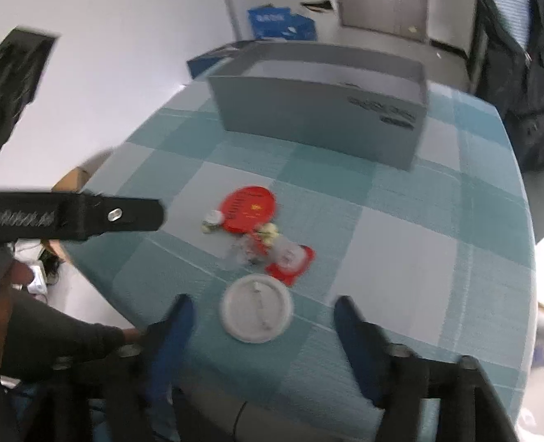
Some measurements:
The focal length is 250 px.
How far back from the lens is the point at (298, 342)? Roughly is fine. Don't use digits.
One hundred twenty-six millimetres
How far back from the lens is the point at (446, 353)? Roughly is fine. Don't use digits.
One hundred four millimetres
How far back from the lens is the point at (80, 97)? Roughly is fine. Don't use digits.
Six hundred forty millimetres
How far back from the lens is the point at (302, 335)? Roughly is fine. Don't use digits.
One hundred twenty-eight millimetres
